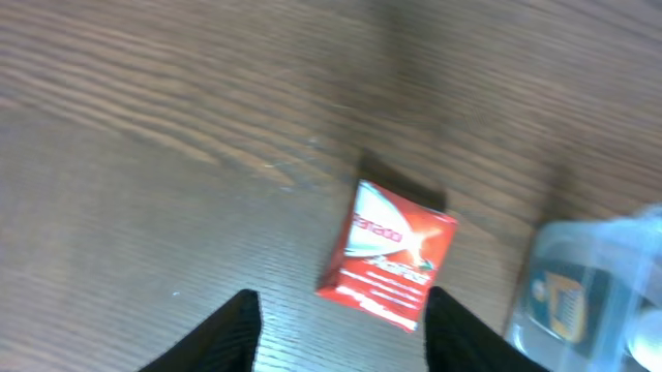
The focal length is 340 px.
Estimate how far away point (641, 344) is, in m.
0.16
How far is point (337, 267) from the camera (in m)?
0.22
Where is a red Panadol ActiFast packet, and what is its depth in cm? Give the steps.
Pixel: (396, 234)
Edges: (364, 311), (409, 200)
Size in the image = √((409 - 364)² + (311 - 200)²) = 120 px
Physical size ≈ 7.9 cm
Distance = focal length × physical size / size in the image = 340 × 7.9 / 120 = 22.4 cm
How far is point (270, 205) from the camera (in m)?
0.26
